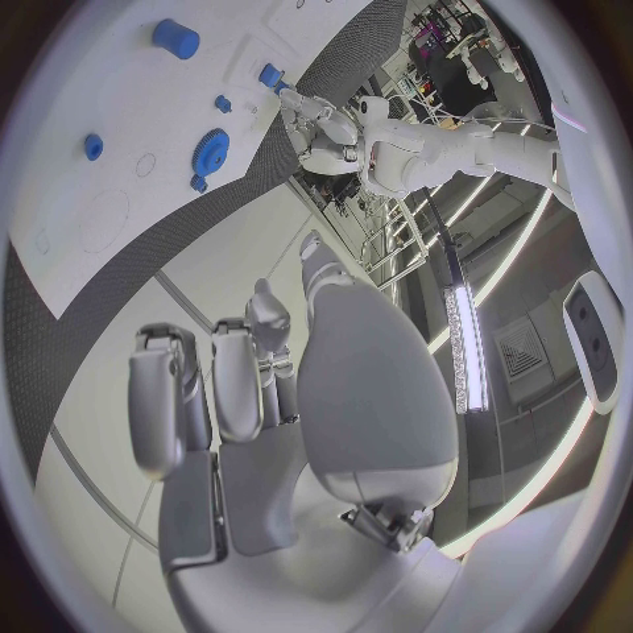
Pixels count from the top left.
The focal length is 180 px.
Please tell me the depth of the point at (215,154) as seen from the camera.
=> About 185 mm from the camera.
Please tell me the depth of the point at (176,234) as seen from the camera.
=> About 267 mm from the camera.
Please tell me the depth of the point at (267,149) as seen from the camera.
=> About 349 mm from the camera.
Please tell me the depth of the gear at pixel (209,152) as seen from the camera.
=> About 177 mm from the camera.
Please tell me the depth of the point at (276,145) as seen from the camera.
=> About 370 mm from the camera.
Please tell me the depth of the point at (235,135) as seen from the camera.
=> About 210 mm from the camera.
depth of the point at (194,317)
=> Depth: 929 mm.
